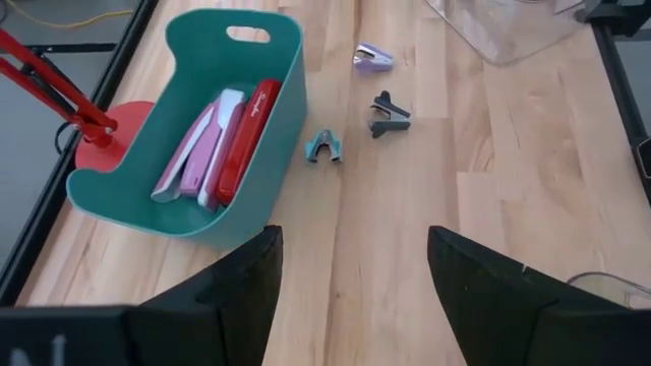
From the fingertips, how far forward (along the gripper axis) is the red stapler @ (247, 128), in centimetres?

about 29.4 cm

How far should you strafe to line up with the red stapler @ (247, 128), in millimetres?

107 mm to the left

